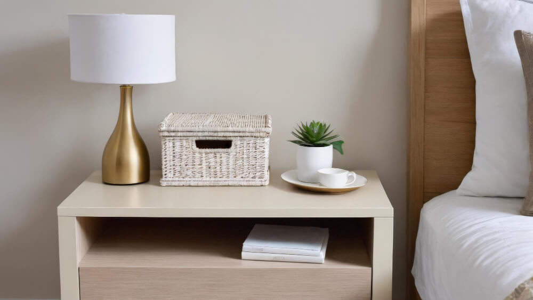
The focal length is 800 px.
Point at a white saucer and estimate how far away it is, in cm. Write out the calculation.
Position in the image: (320, 187)
Edges: (281, 177), (365, 184)
Apparent size = √((365 − 281)² + (184 − 177)²) = 84 px
Real size ≈ 20.8 cm
Distance = focal length × real size ÷ apparent size = 800 × 20.8 ÷ 84 = 198.1 cm
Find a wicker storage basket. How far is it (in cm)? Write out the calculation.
Position in the image: (215, 149)
Edges: (161, 149), (267, 148)
Apparent size = √((267 − 161)² + (149 − 148)²) = 106 px
Real size ≈ 26.6 cm
Distance = focal length × real size ÷ apparent size = 800 × 26.6 ÷ 106 = 200.8 cm
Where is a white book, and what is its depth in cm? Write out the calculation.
Position in the image: (287, 256)
Edges: (242, 258), (325, 254)
Apparent size = √((325 − 242)² + (258 − 254)²) = 83 px
Real size ≈ 19.7 cm
Distance = focal length × real size ÷ apparent size = 800 × 19.7 ÷ 83 = 189.9 cm
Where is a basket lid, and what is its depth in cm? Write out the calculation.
Position in the image: (216, 123)
Edges: (160, 123), (271, 123)
Apparent size = 271 − 160 = 111 px
Real size ≈ 27.7 cm
Distance = focal length × real size ÷ apparent size = 800 × 27.7 ÷ 111 = 199.6 cm
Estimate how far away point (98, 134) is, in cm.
223.2
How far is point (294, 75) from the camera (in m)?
2.19
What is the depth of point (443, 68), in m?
2.11
